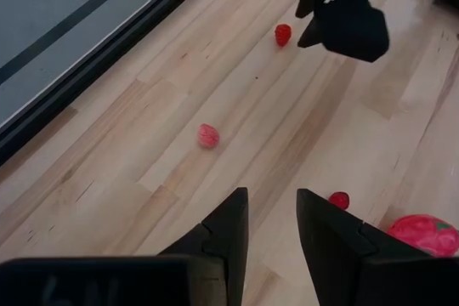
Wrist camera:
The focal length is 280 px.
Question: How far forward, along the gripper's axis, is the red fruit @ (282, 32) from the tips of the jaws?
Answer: approximately 32.1 centimeters

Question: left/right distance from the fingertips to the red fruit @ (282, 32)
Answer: 3.8 centimeters right

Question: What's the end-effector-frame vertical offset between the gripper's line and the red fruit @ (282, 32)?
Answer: 8.6 centimeters up

